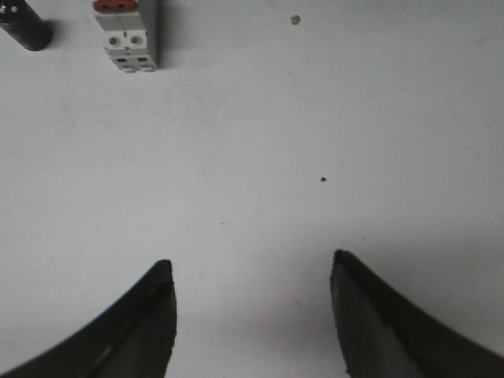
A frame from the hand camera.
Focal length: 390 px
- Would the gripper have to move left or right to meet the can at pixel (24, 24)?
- left
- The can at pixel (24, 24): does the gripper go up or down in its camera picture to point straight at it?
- up
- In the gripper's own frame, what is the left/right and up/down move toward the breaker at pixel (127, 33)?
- left by 106 millimeters and up by 71 millimeters
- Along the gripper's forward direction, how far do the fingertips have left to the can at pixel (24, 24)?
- 257 millimeters
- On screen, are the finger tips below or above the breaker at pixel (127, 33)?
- below
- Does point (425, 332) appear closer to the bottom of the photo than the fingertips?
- yes
